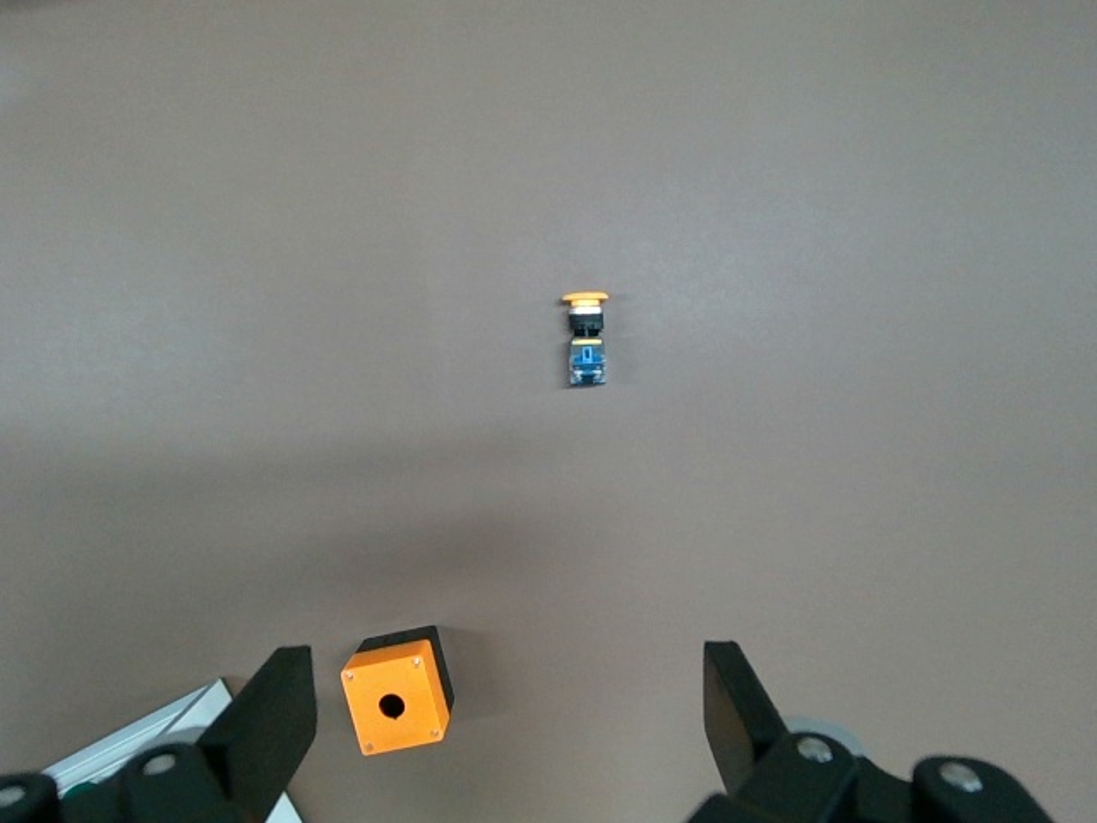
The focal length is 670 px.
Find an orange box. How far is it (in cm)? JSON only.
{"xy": [398, 686], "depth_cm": 55.6}
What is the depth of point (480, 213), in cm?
57.5
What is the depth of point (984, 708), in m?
0.606
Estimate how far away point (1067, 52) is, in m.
0.547
